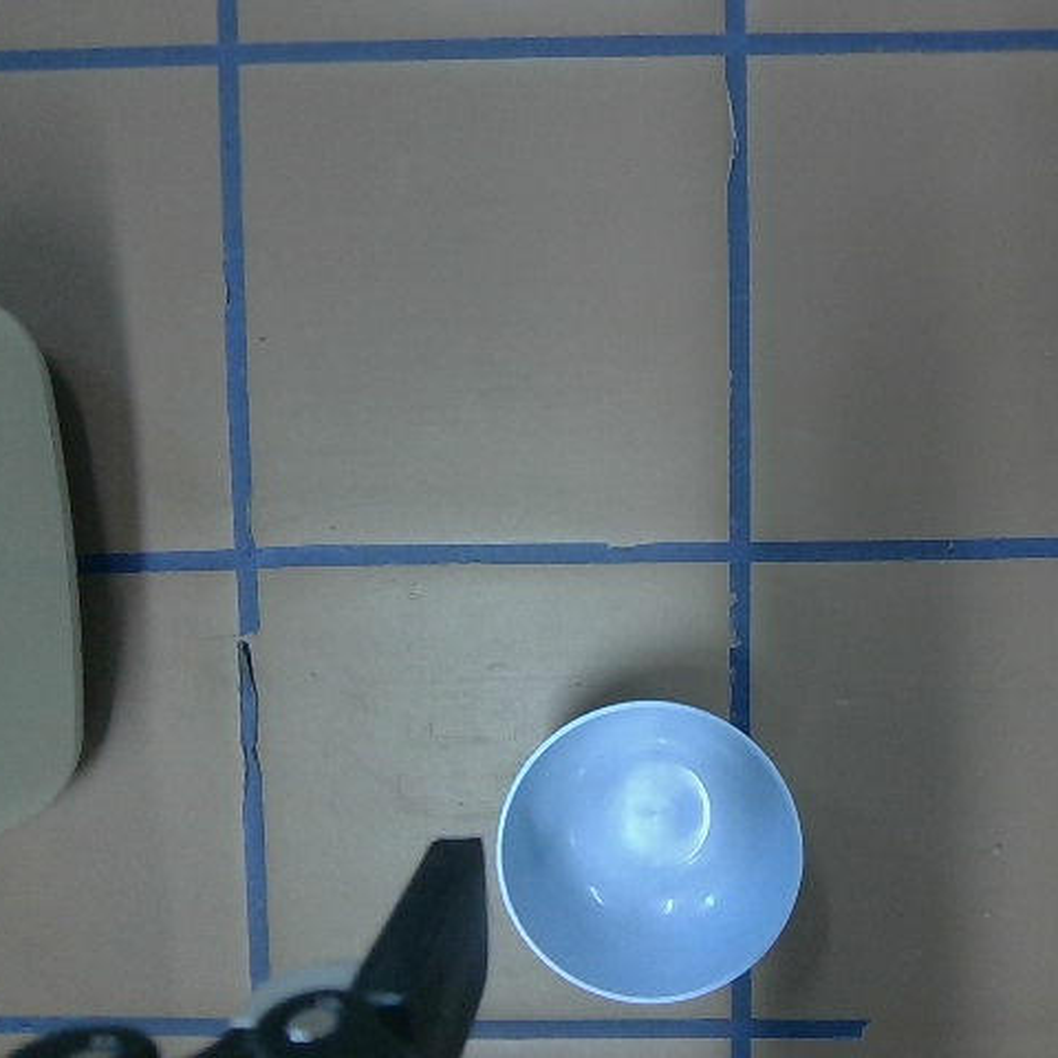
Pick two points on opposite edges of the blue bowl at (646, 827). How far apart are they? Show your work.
Physical size ≈ 13.2 cm
Opposite edges: (649, 702), (649, 1001)
Size in the image = 1001 - 702 = 299 px
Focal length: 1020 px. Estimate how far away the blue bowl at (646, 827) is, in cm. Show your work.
Distance from the camera = focal length * physical size / size in the image = 1020 * 13.2 / 299 = 45.0 cm
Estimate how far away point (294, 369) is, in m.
0.494
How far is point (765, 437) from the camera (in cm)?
49.0
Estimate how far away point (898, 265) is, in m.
0.483
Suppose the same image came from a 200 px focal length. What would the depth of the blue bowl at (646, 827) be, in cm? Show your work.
Distance from the camera = focal length * physical size / size in the image = 200 * 13.2 / 299 = 8.8 cm
